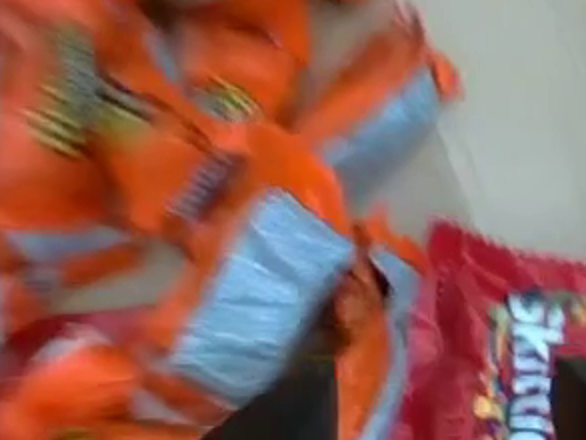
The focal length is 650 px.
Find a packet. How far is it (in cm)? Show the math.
Position in the image: (371, 117)
Endpoints: (344, 70), (419, 142)
Apparent span = √((419 - 344)² + (142 - 70)²) = 104 px
Physical span ≈ 2.9 cm
Distance = focal length · physical span / apparent span = 650 · 2.9 / 104 = 18.1 cm
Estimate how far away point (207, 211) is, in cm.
15.7
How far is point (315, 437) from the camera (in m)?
0.09
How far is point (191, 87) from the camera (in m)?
0.17
